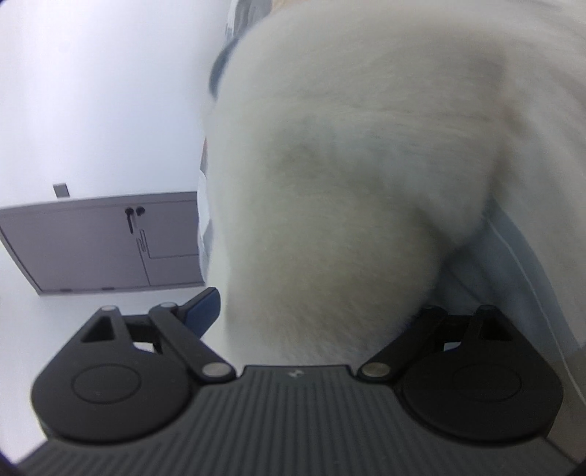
If you measured from the camera, how much farther would the surface at (75, 242) be than the surface at (155, 130) (millimeters)?
approx. 218mm
If you measured from the camera, how much farther would the surface at (178, 37) be than the surface at (477, 327) (millimeters)?
approx. 748mm
If you measured from the camera, how much farther would the surface at (167, 258) be than the surface at (100, 213) (millimeters)?
approx. 469mm
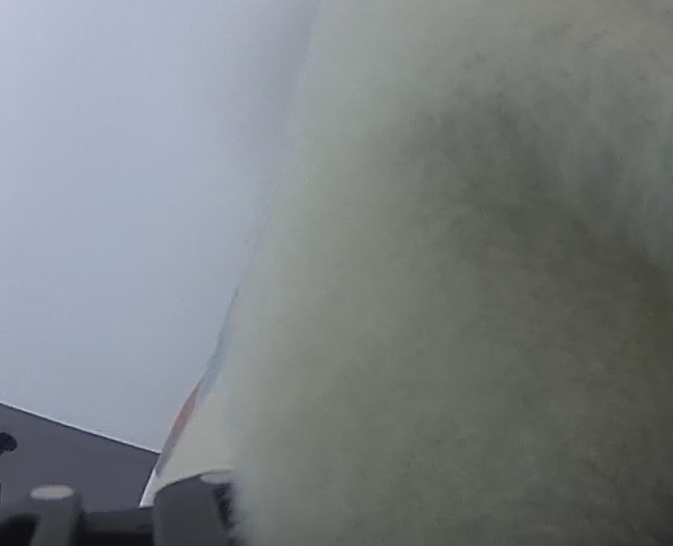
If you measured from the camera, how much farther would the surface at (83, 316) be than the surface at (205, 40) (millimeters)?
approx. 277mm
